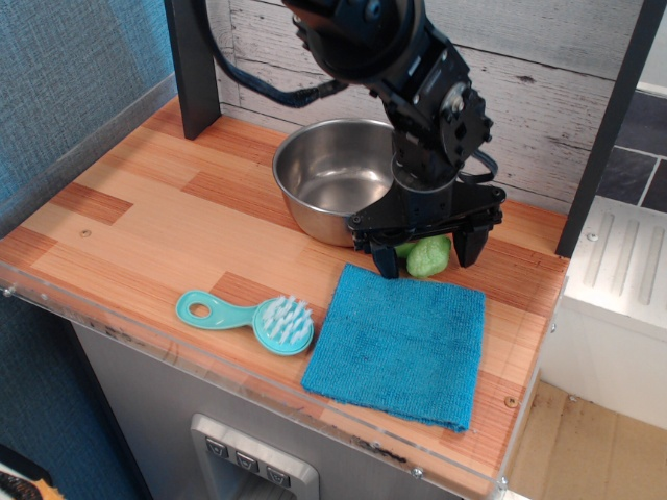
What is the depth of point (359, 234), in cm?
42.0
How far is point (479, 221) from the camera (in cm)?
41.8
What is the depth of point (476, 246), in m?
0.433
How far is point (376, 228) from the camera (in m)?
0.408
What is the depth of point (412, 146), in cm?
34.9
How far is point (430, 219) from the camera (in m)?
0.403
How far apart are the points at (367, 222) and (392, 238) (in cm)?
2.5
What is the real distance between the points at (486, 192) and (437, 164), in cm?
7.7
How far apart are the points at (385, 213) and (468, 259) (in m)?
0.079
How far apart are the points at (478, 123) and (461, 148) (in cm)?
1.7
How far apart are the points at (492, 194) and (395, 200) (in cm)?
6.3
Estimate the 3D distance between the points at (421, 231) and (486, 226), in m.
0.042
